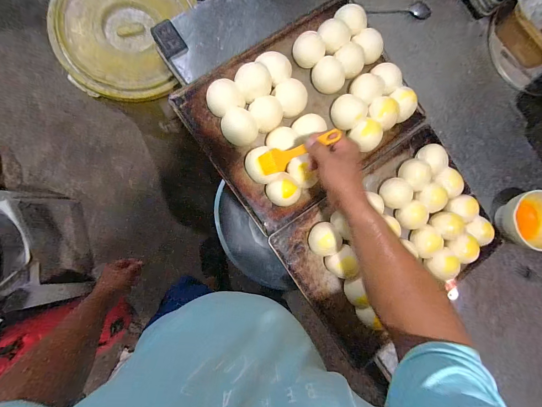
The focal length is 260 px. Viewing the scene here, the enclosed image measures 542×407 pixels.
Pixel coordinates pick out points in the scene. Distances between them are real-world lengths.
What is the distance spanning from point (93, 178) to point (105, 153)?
0.479 feet

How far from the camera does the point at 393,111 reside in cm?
53.5

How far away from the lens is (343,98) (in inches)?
21.11

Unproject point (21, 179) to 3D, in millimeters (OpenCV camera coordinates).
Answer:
(-1166, -112, 1229)

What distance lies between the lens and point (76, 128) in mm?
1318

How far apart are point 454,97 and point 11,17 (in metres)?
2.06

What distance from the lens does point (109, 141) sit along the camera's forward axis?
1.33 metres

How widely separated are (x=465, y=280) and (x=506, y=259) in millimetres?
127

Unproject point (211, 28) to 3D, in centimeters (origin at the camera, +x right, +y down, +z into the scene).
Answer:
(-11.9, -34.8, 52.4)

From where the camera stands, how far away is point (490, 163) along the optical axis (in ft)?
2.06

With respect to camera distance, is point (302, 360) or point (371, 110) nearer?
point (302, 360)

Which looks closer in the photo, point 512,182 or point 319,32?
point 319,32

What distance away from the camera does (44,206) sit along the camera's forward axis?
116.7 cm

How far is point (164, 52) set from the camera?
513 millimetres

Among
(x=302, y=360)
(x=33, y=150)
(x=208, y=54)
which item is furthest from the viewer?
(x=33, y=150)

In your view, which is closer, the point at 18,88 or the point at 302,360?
the point at 302,360

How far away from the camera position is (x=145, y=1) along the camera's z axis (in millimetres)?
830

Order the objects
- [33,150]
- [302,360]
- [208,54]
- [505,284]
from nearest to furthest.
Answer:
[302,360]
[208,54]
[505,284]
[33,150]

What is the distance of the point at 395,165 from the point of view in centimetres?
57.2

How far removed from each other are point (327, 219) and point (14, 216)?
3.474ft

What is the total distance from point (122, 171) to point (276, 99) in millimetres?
1128

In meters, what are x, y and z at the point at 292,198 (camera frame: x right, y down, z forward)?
(0.041, -0.010, 0.492)

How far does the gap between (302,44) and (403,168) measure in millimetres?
332
